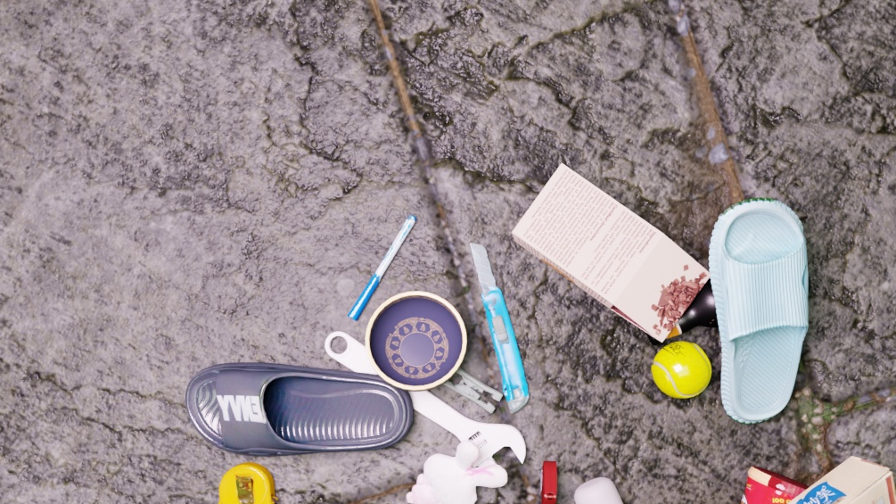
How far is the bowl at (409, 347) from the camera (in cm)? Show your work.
Opposite edges: (365, 341), (467, 341)
Physical size across the view ~ 11.7 cm
Apparent size = 467 - 365 = 102 px
Focal length ~ 820 px
Depth = focal length * physical size / apparent size = 820 * 11.7 / 102 = 94.1 cm
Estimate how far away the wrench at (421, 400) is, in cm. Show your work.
Opposite edges: (324, 347), (524, 459)
Physical size across the view ~ 27.0 cm
Apparent size = sqrt((524 - 324)**2 + (459 - 347)**2) = 229 px
Depth = focal length * physical size / apparent size = 820 * 27.0 / 229 = 96.7 cm
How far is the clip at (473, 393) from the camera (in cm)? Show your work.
Opposite edges: (447, 381), (494, 411)
Physical size across the view ~ 6.6 cm
Apparent size = sqrt((494 - 447)**2 + (411 - 381)**2) = 56 px
Depth = focal length * physical size / apparent size = 820 * 6.6 / 56 = 96.6 cm
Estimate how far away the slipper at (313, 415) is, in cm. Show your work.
Opposite edges: (187, 411), (413, 411)
Physical size across the view ~ 25.7 cm
Apparent size = 413 - 187 = 226 px
Depth = focal length * physical size / apparent size = 820 * 25.7 / 226 = 93.2 cm
